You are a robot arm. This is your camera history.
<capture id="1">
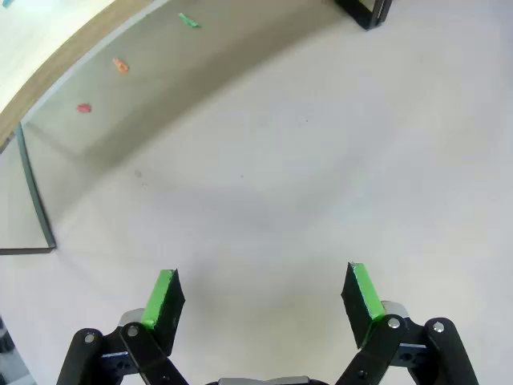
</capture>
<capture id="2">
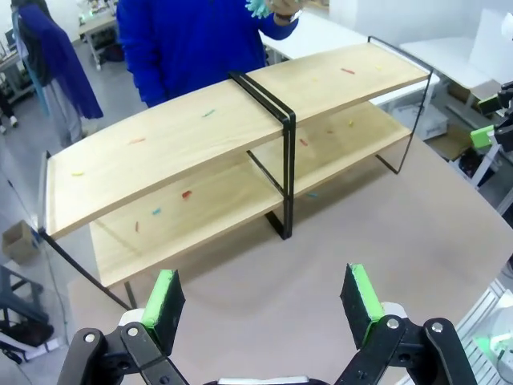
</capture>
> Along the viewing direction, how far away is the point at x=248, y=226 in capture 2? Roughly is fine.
About 734mm.
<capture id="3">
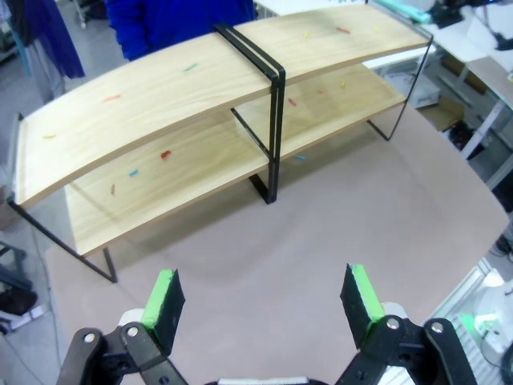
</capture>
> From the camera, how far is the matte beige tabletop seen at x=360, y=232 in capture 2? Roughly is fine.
About 699mm.
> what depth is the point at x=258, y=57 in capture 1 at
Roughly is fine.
About 248mm.
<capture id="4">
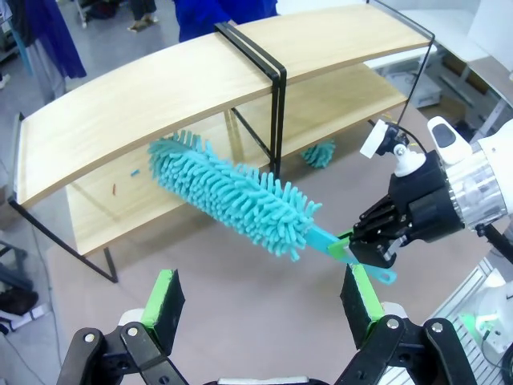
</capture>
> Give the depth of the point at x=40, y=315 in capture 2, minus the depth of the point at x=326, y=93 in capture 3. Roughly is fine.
602mm.
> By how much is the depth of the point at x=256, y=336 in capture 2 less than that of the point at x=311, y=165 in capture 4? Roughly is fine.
166mm.
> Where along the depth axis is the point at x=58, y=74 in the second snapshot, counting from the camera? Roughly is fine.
About 1750mm.
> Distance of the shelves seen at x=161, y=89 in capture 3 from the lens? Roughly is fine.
About 391mm.
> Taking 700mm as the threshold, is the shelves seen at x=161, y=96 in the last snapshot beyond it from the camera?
No.
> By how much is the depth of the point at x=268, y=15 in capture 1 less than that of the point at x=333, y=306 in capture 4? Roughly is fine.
312mm.
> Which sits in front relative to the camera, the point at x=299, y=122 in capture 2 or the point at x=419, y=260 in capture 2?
The point at x=299, y=122 in capture 2.
